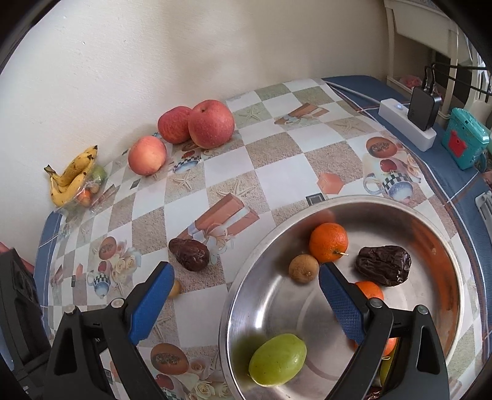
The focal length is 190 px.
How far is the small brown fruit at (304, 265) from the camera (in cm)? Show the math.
Physical size ≈ 2.5 cm
Endpoints: (299, 283), (308, 254)
Size in pixels = √((308 - 299)² + (283 - 254)²) = 30 px
Distance = focal length × physical size / size in pixels = 190 × 2.5 / 30 = 15.8 cm
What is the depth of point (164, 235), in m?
0.225
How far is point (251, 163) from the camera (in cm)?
23.8
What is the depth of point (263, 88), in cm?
34.8
